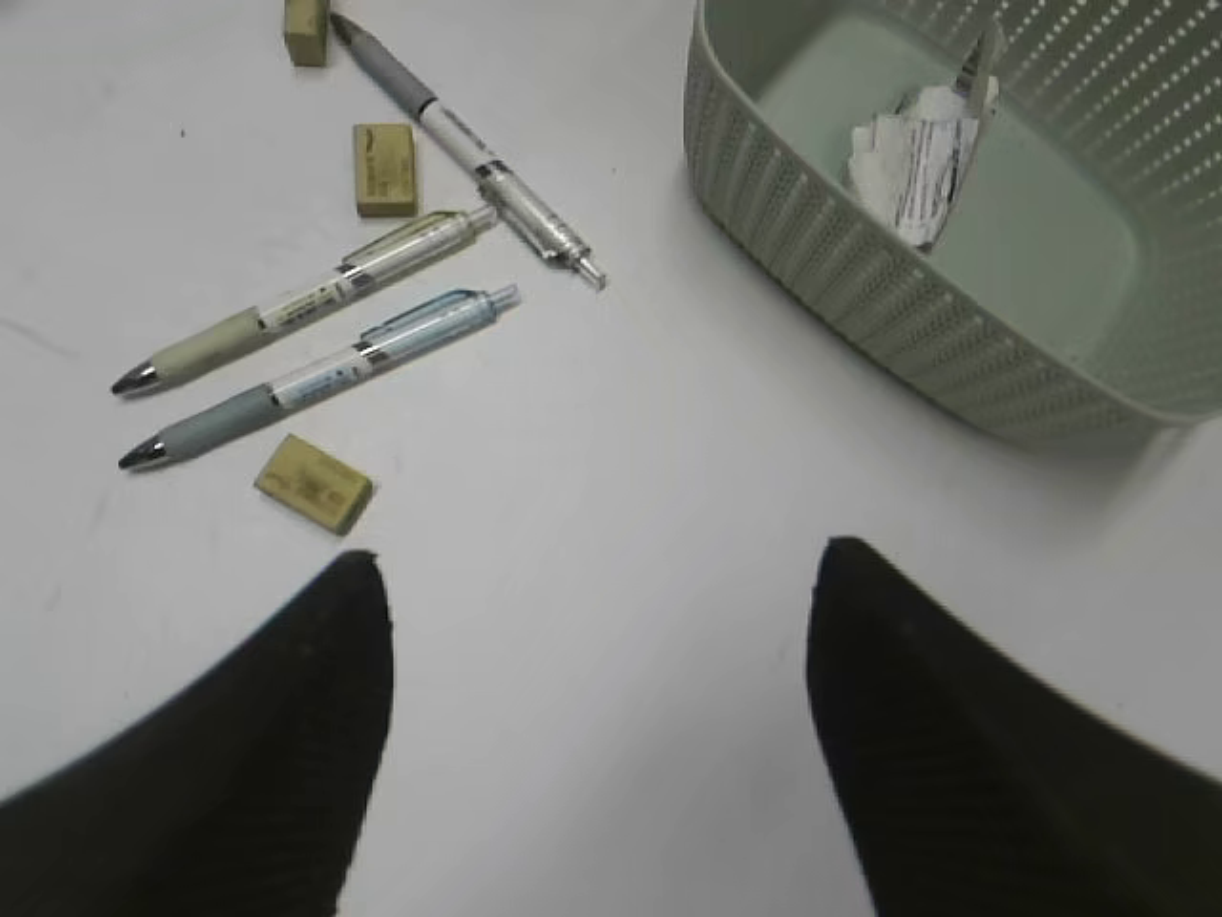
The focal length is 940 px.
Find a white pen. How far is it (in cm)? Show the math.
Position in the image: (430, 237)
Edges: (123, 395), (490, 207)
Apparent size = sqrt((490 - 123)^2 + (395 - 207)^2) = 412 px
True size: about 14.4 cm
Depth = focal length * true size / apparent size = 940 * 14.4 / 412 = 32.9 cm
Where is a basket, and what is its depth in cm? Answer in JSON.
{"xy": [1062, 310], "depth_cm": 37.1}
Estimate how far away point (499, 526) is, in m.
0.330
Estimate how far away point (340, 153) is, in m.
0.355
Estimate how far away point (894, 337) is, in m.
0.317
